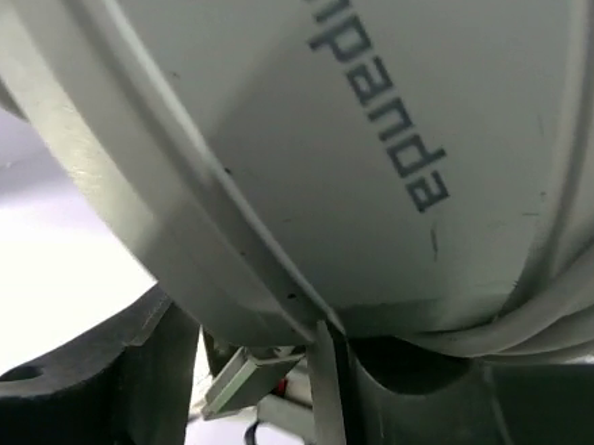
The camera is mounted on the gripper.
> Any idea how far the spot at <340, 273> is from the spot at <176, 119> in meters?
Approximately 0.035 m.
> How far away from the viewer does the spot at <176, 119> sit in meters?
Approximately 0.070 m.
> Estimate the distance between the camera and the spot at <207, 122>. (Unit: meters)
Approximately 0.070 m.
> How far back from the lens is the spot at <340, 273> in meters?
Approximately 0.086 m.
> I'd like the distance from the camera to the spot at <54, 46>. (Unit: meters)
Approximately 0.065 m.
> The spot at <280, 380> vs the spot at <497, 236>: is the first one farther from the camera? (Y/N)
Y.
